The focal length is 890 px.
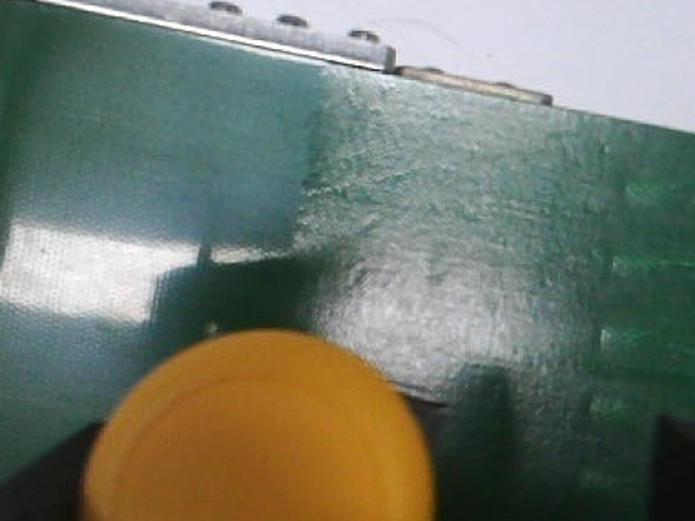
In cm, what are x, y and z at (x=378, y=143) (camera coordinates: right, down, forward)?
(0.6, -2.4, 17.9)

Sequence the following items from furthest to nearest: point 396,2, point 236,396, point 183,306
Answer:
point 396,2 → point 183,306 → point 236,396

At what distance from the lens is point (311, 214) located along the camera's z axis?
0.584 feet

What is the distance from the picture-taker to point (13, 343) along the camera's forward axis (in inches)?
6.85

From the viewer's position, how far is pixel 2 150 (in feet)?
0.58

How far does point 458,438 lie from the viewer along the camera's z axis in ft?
0.58

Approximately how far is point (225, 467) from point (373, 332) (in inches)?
3.30

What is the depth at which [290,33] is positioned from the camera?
179 millimetres

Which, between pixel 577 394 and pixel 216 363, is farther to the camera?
pixel 577 394

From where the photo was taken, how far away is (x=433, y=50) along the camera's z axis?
0.25 meters

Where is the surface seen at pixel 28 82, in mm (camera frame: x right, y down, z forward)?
(-60, -34, 176)

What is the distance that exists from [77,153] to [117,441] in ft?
0.30

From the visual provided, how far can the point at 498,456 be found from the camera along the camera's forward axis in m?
0.18

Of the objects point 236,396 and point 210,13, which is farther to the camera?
point 210,13

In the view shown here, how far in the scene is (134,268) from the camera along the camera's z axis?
0.577 ft

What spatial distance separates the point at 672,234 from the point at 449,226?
0.153 ft

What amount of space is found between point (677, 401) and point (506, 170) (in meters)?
0.06

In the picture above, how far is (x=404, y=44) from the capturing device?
24.8 cm

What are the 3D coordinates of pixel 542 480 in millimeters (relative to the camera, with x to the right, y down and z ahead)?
(39, 44, 178)

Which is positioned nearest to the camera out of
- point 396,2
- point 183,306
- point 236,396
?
point 236,396

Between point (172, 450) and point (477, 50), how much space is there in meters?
0.18

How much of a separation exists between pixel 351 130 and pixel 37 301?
0.07 m

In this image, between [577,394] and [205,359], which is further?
[577,394]
